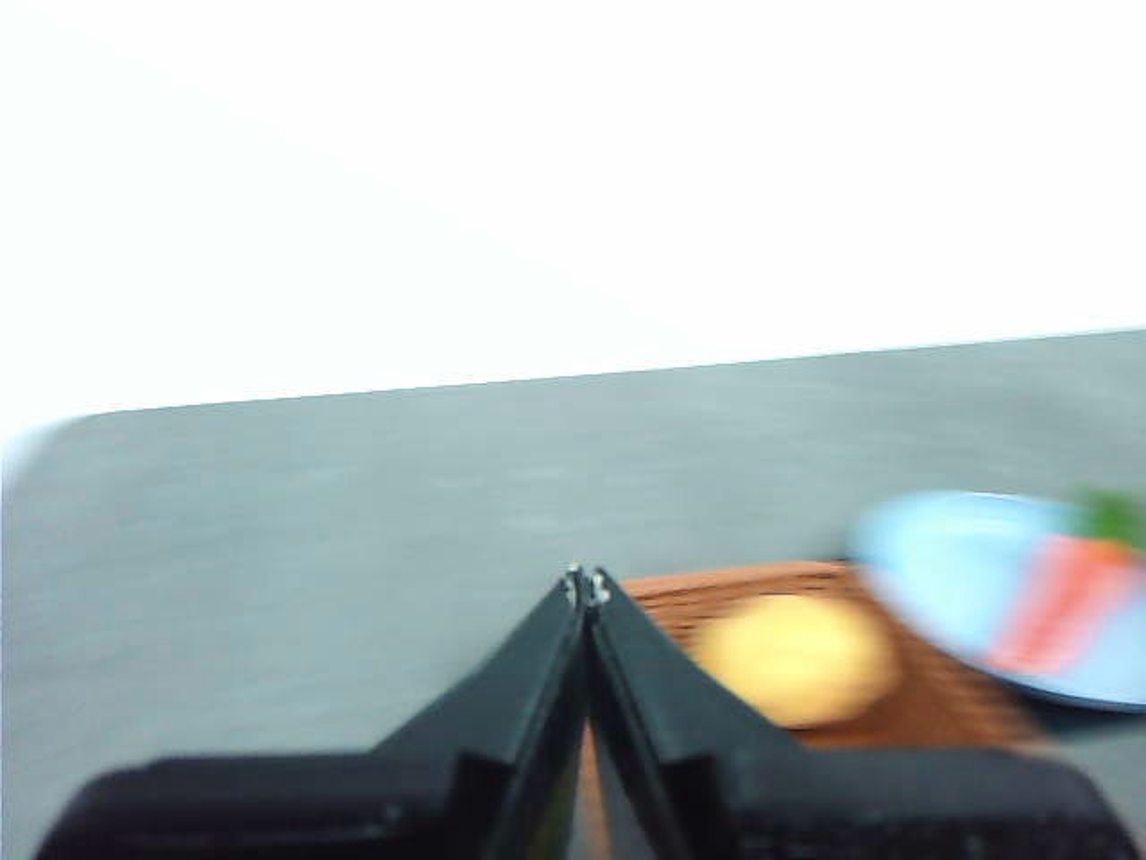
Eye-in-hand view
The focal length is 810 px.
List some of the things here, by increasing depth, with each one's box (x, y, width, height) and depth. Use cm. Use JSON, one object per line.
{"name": "brown wooden tray", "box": [582, 561, 460, 295], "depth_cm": 38.3}
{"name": "yellow round object", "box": [691, 595, 210, 132], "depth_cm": 39.8}
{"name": "orange carrot", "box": [988, 536, 149, 138], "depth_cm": 51.3}
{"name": "light blue plate", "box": [852, 491, 294, 220], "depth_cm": 55.0}

